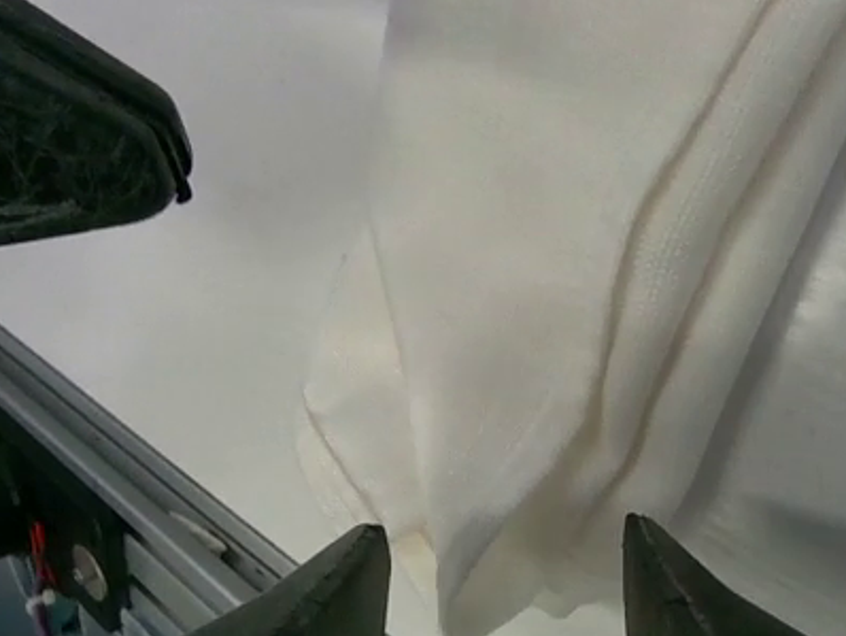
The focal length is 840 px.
The cloth seen at (625, 92) is positioned to the gripper's right.
The fingertips would come level with the cloth seen at (625, 92) after a forward move of 5.4 centimeters.
